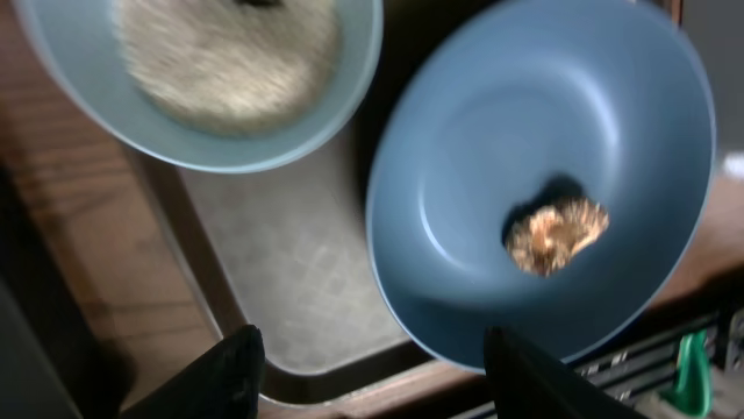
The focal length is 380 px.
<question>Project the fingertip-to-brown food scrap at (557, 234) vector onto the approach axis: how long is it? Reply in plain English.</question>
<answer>13.0 cm in the pointing direction.</answer>
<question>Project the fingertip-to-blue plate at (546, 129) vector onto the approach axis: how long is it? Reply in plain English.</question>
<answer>15.7 cm in the pointing direction.</answer>
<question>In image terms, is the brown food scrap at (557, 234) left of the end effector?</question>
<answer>No.</answer>
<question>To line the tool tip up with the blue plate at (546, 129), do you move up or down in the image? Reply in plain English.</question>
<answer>Up in the wrist-cam view.</answer>
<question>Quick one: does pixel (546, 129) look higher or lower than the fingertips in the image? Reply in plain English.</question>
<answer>In the image, pixel (546, 129) appears higher than the fingertips.</answer>
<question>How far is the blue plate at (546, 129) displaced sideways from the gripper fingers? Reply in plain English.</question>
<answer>Roughly 10.5 cm right.</answer>
